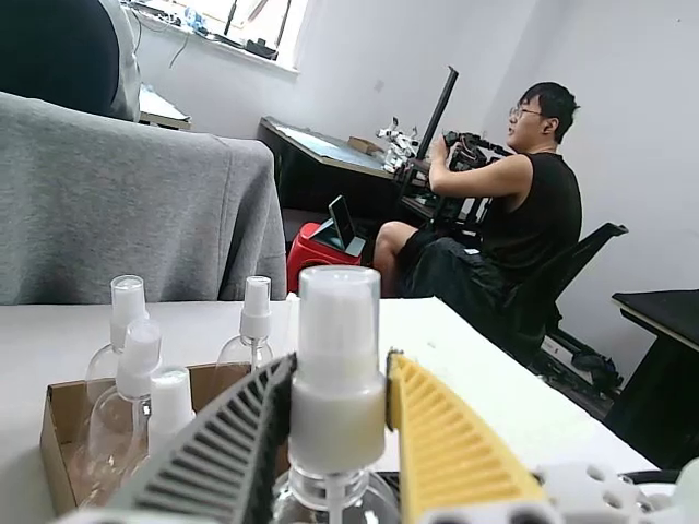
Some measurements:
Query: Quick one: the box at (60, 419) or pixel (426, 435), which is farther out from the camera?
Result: The box at (60, 419), I'd say.
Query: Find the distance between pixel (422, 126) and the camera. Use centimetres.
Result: 284.7 centimetres from the camera.
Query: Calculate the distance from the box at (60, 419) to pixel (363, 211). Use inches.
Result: That's roughly 82.2 inches.
